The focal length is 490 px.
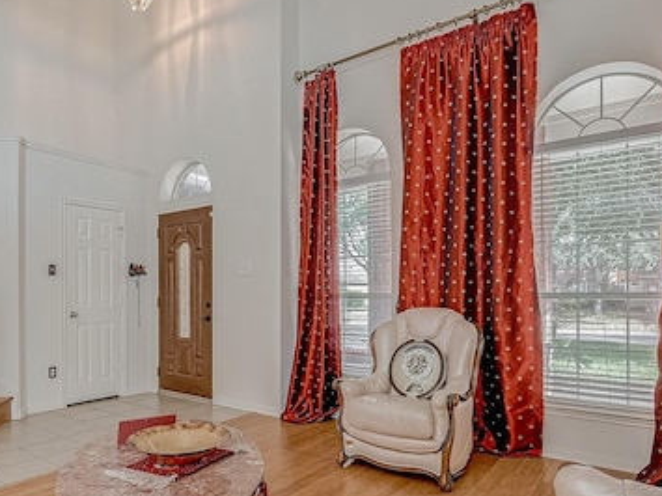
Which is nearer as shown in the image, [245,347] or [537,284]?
[537,284]

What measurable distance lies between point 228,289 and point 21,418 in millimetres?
2231

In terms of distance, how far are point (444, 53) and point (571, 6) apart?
83 cm

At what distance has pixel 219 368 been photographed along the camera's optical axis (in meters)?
4.84

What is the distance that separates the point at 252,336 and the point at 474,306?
209cm

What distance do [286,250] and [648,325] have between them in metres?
2.79

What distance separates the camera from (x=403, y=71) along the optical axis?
13.4 ft

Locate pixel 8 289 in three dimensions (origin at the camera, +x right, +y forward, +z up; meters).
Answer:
(-3.02, 4.28, -0.40)

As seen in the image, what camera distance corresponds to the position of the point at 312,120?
453cm

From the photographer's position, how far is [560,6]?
3672mm

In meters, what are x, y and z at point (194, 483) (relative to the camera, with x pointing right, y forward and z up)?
(-0.49, 1.62, -0.84)

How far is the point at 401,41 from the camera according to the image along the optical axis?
4180mm

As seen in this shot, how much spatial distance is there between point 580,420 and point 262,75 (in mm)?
3898

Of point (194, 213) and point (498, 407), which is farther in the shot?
point (194, 213)

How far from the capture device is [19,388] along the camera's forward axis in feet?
13.6

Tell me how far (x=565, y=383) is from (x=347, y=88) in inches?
118

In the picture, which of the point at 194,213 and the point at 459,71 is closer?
the point at 459,71

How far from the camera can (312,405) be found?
421cm

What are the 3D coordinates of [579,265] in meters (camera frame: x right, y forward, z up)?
(1.70, 3.58, -0.15)

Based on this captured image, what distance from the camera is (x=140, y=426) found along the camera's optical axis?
2.01 metres

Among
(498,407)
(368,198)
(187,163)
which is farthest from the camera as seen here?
(187,163)

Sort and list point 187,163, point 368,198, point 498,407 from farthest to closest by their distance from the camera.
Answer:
point 187,163, point 368,198, point 498,407

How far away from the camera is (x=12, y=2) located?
5.22 meters
